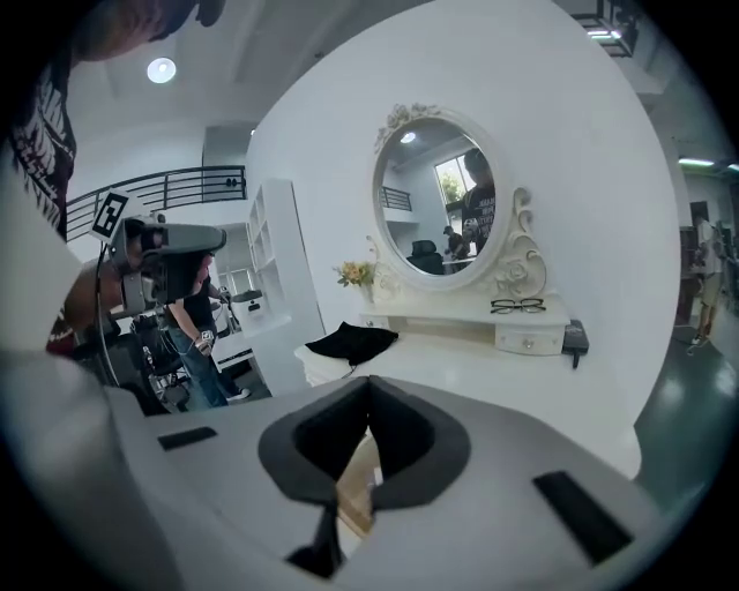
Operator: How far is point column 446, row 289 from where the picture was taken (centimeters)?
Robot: Depth: 57.8 centimeters.
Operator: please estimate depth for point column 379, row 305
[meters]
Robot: Estimated at 0.820 meters.
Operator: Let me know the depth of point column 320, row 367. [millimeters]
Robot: Estimated at 532 millimeters.
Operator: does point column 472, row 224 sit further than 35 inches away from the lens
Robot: No.
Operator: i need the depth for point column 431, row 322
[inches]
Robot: Maybe 26.7 inches.
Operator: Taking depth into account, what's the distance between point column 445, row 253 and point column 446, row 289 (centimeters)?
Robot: The distance is about 12.8 centimeters.
